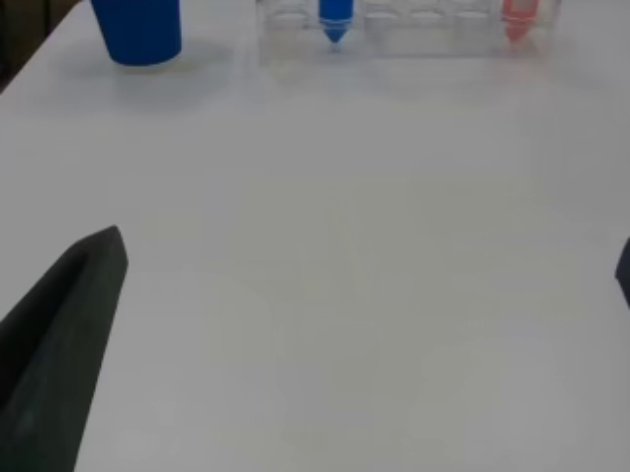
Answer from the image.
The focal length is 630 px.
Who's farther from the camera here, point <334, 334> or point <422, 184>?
Point <422, 184>.

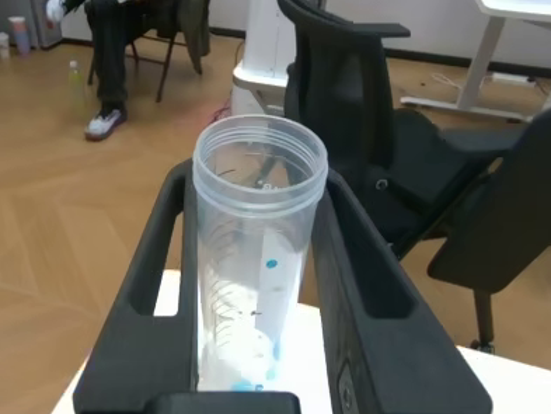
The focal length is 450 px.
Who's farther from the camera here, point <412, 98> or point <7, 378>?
Point <412, 98>.

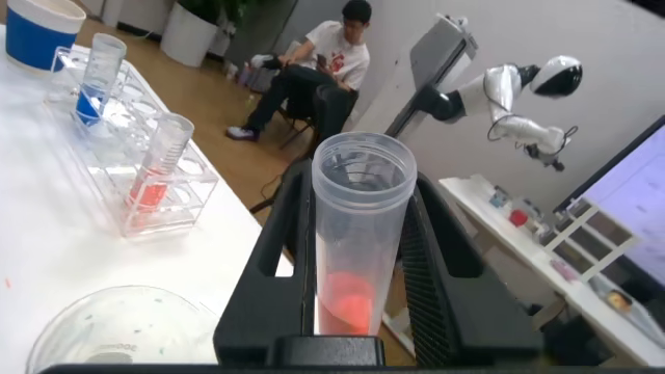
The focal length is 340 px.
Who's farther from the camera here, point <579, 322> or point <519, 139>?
Point <579, 322>.

